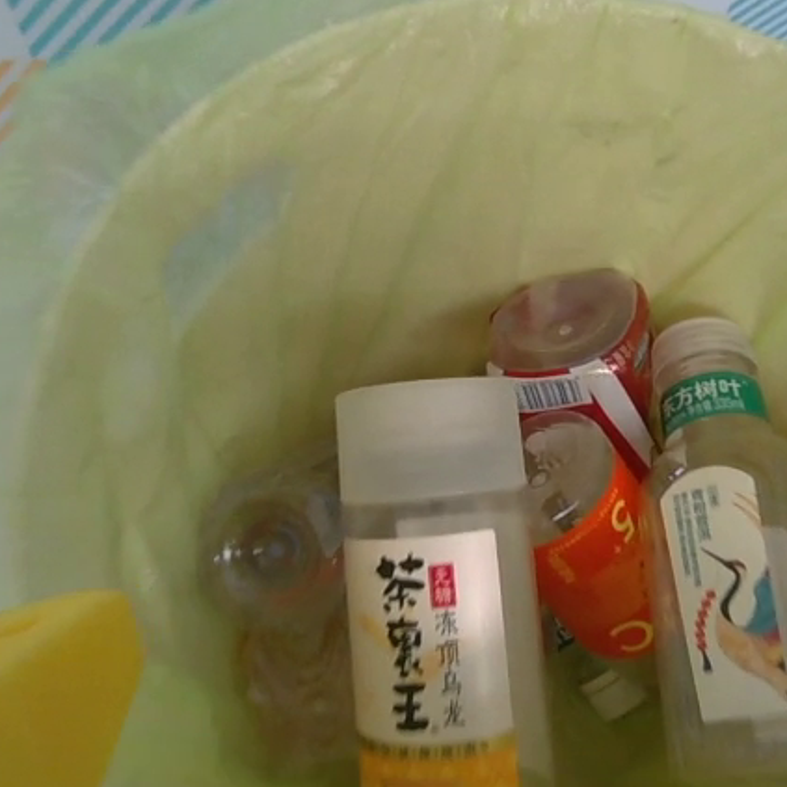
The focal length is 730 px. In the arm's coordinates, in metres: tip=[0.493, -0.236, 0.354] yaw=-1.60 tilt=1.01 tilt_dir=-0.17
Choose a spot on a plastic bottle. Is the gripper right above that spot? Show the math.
Plastic bottle: at (453, 711)
Where the gripper would land: (406, 713)
Offset right in the image ≈ 0.012 m
Offset up in the image ≈ 0.000 m
Image right, in the arm's axes = (cos(yaw), sin(yaw)) = (cos(-1.60), sin(-1.60)) = (-0.029, -1.000)
Image up, in the arm's axes = (-sin(yaw), cos(yaw)) = (1.000, -0.029)
Move = offset right × image right + offset up × image up = 0.012 × (-0.029, -1.000) + 0.000 × (1.000, -0.029) = (0.000, -0.012) m
New position = tip + move = (0.493, -0.236) + (0.000, -0.012) = (0.493, -0.248) m
Length of the move = √(0.000² + (-0.012)²) = 0.012 m
Lined up (within 0.02 m)? 0.012 < 0.02, so yes
